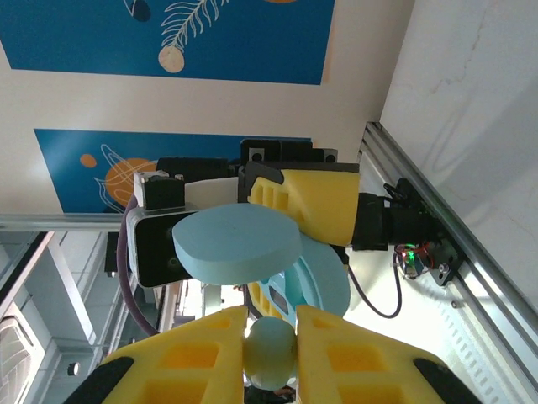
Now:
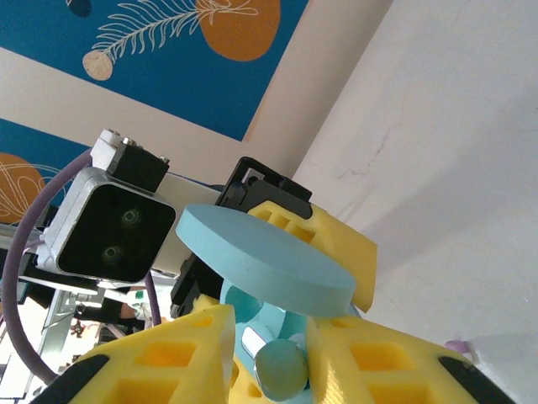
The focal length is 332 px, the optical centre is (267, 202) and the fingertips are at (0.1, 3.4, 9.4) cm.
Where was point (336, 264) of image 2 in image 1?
[294, 224]
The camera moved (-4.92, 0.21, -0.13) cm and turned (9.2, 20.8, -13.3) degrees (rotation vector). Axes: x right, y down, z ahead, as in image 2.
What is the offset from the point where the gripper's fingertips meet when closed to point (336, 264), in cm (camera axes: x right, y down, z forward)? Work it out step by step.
In image 1: (294, 224)
Lens distortion: small
Corrected for the turn = (294, 224) rotated by (-9.2, -20.8, 13.3) degrees = (158, 272)
Parallax in x = 158 − 336 = -178 px
Pixels from centre = 158 − 267 = -109 px
Depth = (focal length × move right − pixels from centre × move ahead) / parallax = (332 × (-4.92) − (-109) × (-0.13)) / (-178) = (-1633.44 − 14.17) / (-178) = -1647.61 / (-178) = 9.3 cm
Right of the camera = (x − centre x) × depth / focal length = (336 − 267) × 9.3 / 332 = 1.9 cm
Down from the camera = (y − centre y) × depth / focal length = (264 − 202) × 9.3 / 332 = 1.7 cm
Offset = (right, down, depth) − fingertips = (1.9, 1.7, 9.3) − (0.1, 3.4, 9.4) = (1.8, -1.7, -0.1) cm
Between the fingers? maybe
